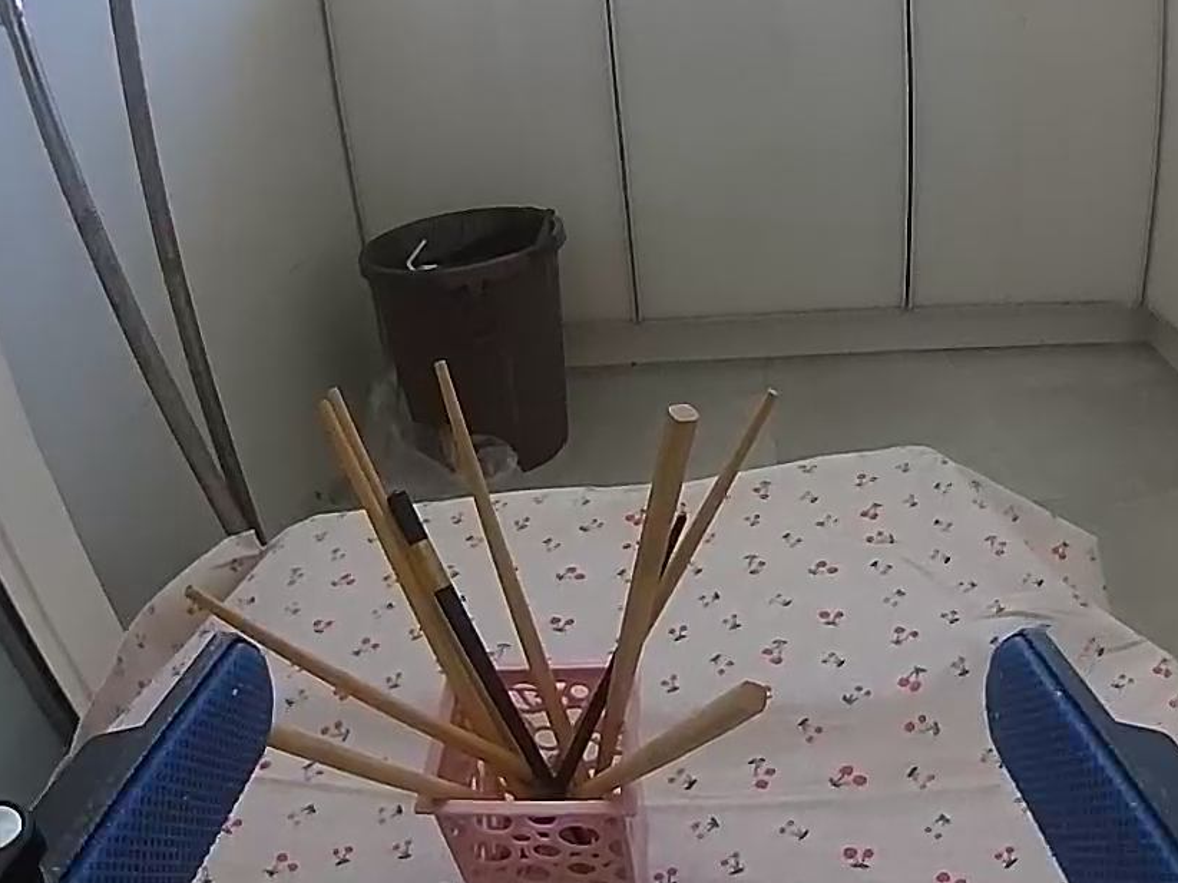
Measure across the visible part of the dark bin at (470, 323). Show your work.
Real size ~ 22.9 cm
Edges: (382, 340), (564, 336)
Size in the image = sqrt((564 - 382)**2 + (340 - 336)**2) = 182 px
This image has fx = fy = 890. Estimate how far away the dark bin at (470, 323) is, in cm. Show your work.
Depth = focal length * real size / size in the image = 890 * 22.9 / 182 = 112.0 cm
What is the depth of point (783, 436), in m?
1.177
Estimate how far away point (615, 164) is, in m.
1.210
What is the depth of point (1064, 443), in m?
1.091
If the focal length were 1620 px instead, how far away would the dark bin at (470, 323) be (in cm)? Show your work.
Depth = focal length * real size / size in the image = 1620 * 22.9 / 182 = 203.8 cm
